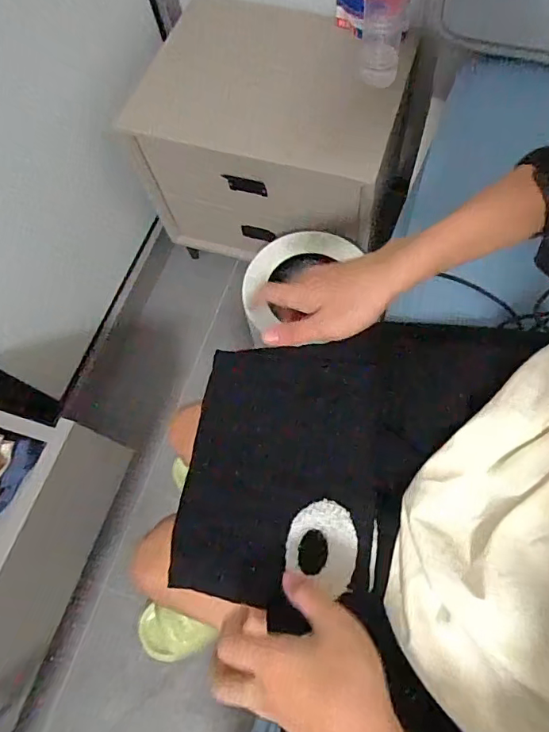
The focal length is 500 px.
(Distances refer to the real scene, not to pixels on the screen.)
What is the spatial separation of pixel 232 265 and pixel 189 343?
226mm

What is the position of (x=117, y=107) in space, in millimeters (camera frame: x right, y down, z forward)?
(-347, -578, 1083)

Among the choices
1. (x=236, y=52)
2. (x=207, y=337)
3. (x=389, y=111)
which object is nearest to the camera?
(x=389, y=111)

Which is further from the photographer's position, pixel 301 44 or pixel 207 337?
pixel 207 337

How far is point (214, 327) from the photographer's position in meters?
1.219

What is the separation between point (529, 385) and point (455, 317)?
18.6 cm

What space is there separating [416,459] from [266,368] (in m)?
0.188

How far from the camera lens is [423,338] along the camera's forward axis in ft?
1.820

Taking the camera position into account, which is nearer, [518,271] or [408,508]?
[408,508]

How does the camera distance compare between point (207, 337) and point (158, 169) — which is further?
point (207, 337)

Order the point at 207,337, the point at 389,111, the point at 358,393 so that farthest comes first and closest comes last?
the point at 207,337 → the point at 389,111 → the point at 358,393

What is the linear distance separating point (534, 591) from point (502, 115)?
79.7cm

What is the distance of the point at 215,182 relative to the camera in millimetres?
917

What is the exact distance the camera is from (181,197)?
1019 millimetres

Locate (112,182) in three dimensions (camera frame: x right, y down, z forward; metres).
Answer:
(-0.343, -0.394, 1.054)

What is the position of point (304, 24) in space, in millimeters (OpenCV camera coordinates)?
(57, -666, 902)

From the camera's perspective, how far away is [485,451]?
0.414m

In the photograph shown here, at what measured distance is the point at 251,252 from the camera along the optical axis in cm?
114.0

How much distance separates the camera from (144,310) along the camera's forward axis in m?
1.172

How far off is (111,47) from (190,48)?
0.159 m

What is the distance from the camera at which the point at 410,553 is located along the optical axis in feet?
1.370

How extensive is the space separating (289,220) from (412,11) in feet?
1.572

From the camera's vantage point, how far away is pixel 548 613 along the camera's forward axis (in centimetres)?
36.6
